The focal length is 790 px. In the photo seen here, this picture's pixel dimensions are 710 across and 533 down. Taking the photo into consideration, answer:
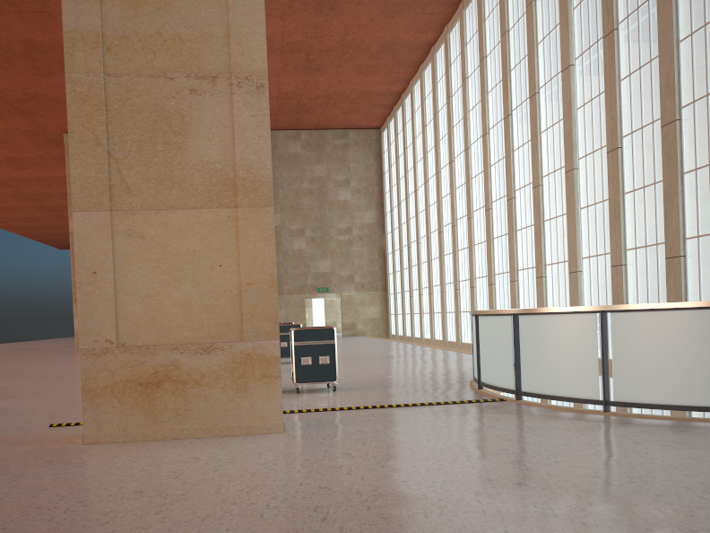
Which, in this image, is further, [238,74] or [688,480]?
[238,74]

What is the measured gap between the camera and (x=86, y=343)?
1196 cm

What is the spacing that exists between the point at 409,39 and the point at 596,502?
4229 cm

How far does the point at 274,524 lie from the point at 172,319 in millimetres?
6003

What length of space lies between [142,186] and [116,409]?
3.42m

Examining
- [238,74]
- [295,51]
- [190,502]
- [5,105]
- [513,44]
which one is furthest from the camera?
[5,105]

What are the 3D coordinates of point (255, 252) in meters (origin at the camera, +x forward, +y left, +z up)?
(12.36, 1.55, 0.21)

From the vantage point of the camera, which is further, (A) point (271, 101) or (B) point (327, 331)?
(A) point (271, 101)

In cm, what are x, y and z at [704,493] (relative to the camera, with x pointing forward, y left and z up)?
(716, -322, -209)

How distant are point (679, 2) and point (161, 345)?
53.6 ft

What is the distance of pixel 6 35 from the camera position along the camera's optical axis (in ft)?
142

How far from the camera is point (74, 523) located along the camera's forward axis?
23.2 ft

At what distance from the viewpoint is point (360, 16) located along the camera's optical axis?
42.7 m

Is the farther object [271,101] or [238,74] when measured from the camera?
[271,101]

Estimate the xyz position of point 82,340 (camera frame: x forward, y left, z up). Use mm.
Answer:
(11957, 4116, -1121)

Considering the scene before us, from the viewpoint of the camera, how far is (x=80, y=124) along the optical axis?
12173 millimetres

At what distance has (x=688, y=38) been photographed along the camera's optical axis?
20.5 meters

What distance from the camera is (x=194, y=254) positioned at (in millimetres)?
12277

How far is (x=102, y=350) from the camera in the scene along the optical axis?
39.3ft

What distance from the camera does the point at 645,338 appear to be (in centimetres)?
1230

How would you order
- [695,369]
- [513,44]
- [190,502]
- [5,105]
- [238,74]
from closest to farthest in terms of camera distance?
1. [190,502]
2. [695,369]
3. [238,74]
4. [513,44]
5. [5,105]

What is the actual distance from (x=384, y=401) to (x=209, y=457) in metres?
6.26

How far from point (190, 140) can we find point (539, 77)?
21.5 meters
